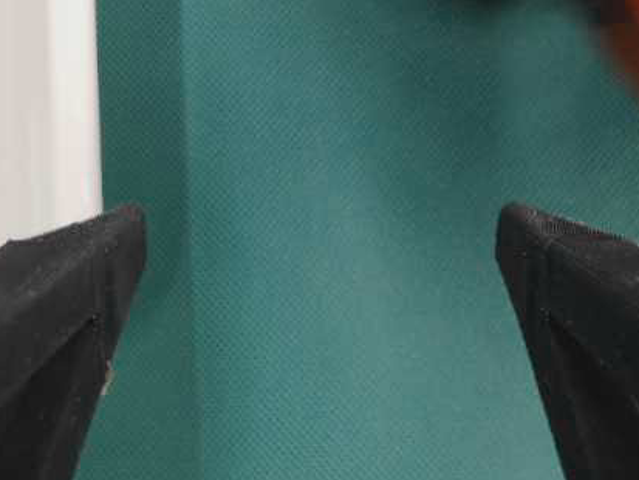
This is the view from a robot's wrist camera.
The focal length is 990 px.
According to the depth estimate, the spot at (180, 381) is 23.6 cm from the camera.
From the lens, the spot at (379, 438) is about 23.5 cm away.
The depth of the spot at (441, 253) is 23.8 cm.
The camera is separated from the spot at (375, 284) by 23.7 cm.
